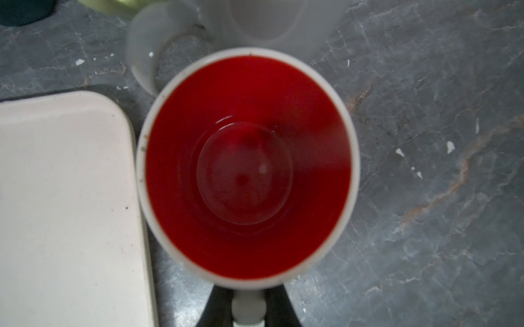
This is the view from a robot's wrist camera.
**Edge to edge, how wide is the red-lined mug near (x=248, y=158)? Report lengths in meters. Format: JSON**
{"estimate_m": 0.083}

**Where along the depth axis is the red-lined mug near (x=248, y=158), counting from the camera? Report lengths in meters. Format: JSON**
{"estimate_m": 0.137}

